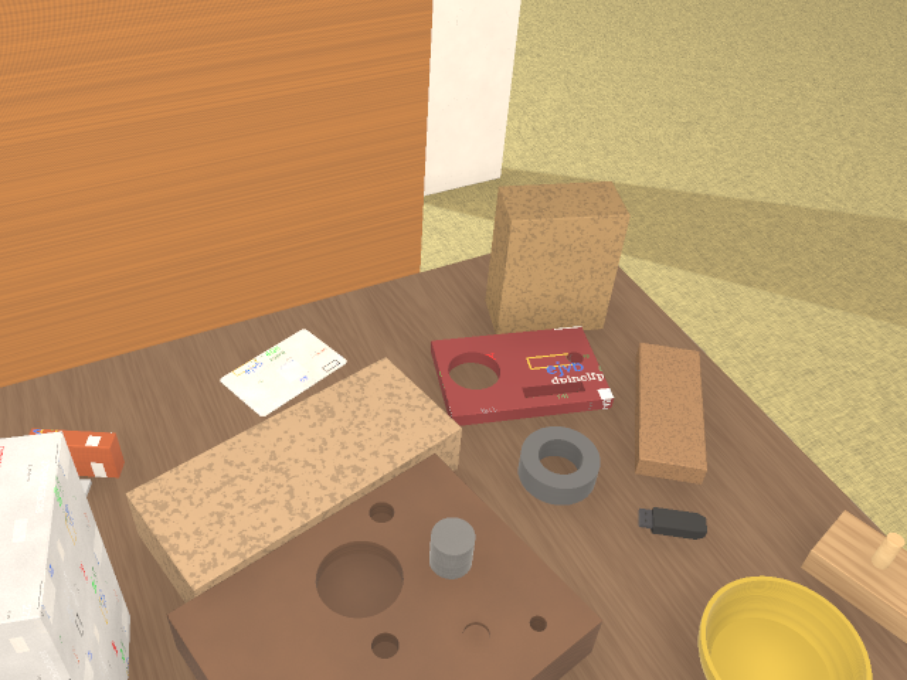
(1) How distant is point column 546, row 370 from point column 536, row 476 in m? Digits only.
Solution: 0.113
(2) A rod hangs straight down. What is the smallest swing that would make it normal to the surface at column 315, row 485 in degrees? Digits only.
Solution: 0
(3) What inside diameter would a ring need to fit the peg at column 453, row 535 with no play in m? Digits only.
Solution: 0.026
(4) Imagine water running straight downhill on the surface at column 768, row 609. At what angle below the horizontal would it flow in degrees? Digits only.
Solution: 57
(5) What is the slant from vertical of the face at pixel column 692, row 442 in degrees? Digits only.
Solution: 90
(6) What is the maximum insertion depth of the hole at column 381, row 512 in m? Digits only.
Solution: 0.012
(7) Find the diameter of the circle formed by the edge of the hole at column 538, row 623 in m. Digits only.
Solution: 0.010
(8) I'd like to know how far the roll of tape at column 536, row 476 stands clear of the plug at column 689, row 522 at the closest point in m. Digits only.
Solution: 0.035
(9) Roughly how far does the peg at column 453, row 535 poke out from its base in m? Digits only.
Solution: 0.026
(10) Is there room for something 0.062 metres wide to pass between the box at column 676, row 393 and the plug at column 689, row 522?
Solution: No.
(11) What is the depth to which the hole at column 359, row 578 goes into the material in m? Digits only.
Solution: 0.013
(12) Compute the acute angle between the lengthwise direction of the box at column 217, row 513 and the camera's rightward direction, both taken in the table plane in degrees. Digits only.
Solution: 40
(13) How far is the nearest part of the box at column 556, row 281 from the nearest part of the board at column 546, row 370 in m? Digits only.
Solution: 0.006
